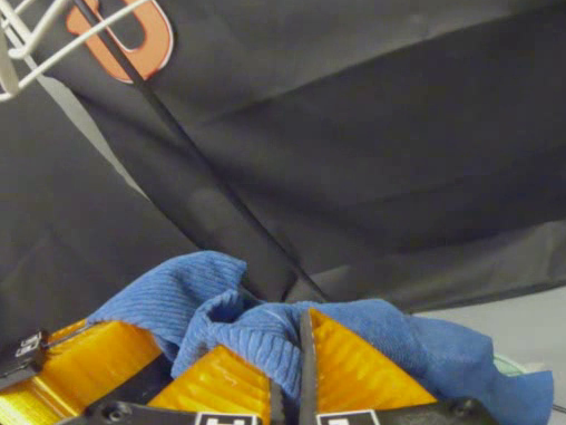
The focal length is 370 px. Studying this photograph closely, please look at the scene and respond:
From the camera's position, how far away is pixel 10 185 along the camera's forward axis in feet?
2.64

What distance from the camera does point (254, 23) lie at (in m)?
0.55

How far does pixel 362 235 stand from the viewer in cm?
92.4

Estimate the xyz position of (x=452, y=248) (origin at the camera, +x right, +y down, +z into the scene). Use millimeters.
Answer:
(478, 125, 928)

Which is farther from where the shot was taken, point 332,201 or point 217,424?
point 332,201

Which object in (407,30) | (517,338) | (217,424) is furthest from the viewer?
(517,338)

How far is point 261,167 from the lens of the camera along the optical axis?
81.5 cm

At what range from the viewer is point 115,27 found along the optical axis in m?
0.63

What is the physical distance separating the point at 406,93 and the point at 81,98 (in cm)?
82.9

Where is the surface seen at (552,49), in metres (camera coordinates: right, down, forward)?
(0.455, -0.293, 0.411)

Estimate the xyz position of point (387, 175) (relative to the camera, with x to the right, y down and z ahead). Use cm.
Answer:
(22.1, -8.5, 72.8)

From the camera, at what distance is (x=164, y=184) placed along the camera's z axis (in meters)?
0.99

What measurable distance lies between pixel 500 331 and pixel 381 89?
32.92 inches

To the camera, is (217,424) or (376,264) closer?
(217,424)

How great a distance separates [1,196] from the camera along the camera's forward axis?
820 mm

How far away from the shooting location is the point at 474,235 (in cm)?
85.0

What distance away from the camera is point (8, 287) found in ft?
2.83

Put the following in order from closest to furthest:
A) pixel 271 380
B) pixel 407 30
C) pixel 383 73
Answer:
1. pixel 271 380
2. pixel 407 30
3. pixel 383 73

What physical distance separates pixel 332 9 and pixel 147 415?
61.0cm

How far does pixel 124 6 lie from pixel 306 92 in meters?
0.45

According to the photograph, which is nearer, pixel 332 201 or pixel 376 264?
pixel 332 201

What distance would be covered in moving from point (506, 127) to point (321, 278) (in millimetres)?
766

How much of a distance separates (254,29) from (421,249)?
2.494 feet
